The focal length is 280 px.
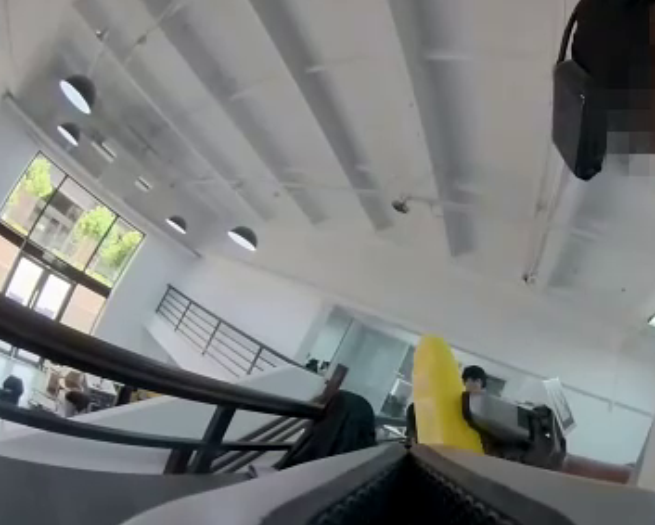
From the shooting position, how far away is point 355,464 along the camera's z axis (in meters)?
0.08

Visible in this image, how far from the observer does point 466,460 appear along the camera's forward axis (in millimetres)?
73

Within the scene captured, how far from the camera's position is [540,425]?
188 mm

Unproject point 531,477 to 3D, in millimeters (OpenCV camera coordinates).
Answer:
(57, 64, 52)

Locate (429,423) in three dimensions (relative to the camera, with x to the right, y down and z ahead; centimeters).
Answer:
(7.0, 12.0, 17.5)

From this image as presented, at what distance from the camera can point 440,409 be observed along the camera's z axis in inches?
6.97

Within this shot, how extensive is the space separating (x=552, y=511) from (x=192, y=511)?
0.302 feet

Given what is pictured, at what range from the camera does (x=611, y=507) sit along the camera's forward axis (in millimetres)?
28

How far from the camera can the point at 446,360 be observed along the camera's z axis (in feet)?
0.70

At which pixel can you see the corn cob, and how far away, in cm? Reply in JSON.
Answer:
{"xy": [440, 386], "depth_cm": 19.3}

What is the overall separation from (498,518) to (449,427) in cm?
14.3

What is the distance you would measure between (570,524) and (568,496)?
0.01m

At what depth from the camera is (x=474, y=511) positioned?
0.166 feet

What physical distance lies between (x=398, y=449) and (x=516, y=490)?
0.153 ft

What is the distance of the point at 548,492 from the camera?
4.3 cm
